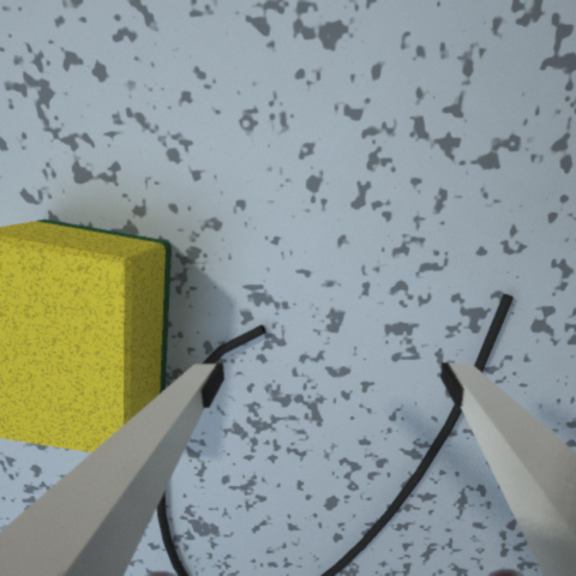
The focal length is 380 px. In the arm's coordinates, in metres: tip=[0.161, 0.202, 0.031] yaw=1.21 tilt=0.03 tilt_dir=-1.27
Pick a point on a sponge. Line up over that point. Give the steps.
Sponge: pixel (70, 329)
Going straight down, the gripper lands at: (336, 288)
Gap right in the image ~ -0.112 m
Gap up in the image ~ -0.006 m
Image right, in the arm's axes = (cos(yaw), sin(yaw)) = (cos(1.21), sin(1.21)) = (0.353, 0.936)
Image up, in the arm's axes = (-sin(yaw), cos(yaw)) = (-0.936, 0.353)
Move = gap right * image right + gap up * image up = -0.112 * (0.353, 0.936) + (-0.006) * (-0.936, 0.353) = (-0.034, -0.107) m
Goal = tip + move = (0.161, 0.202) + (-0.034, -0.107) = (0.127, 0.095) m
Length of the move = sqrt((-0.034)**2 + (-0.107)**2) = 0.112 m
Already lined up (within 0.02 m)? 0.112 >= 0.02, so no
